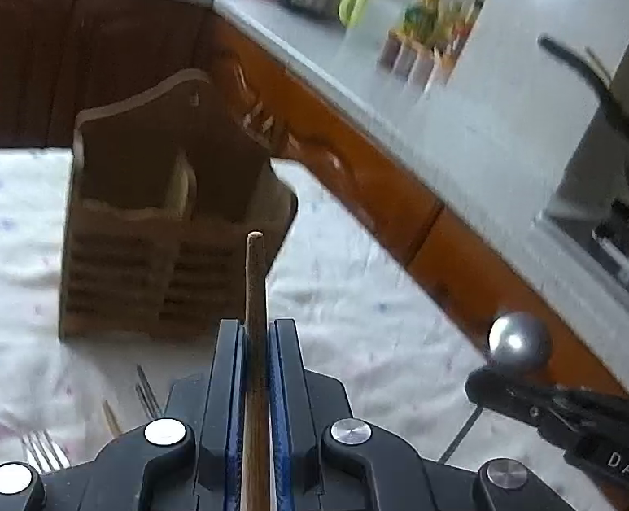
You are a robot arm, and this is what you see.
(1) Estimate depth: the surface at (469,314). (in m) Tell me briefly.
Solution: About 0.648m.
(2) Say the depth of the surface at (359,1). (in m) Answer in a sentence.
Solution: The surface at (359,1) sits about 1.492m away.
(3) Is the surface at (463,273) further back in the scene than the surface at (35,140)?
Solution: no
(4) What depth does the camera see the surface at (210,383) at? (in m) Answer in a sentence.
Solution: The camera is 0.095m from the surface at (210,383).
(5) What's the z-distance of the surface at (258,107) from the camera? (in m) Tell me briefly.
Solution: Approximately 1.102m.
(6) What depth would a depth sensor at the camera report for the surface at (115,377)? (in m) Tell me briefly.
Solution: Maybe 0.336m.
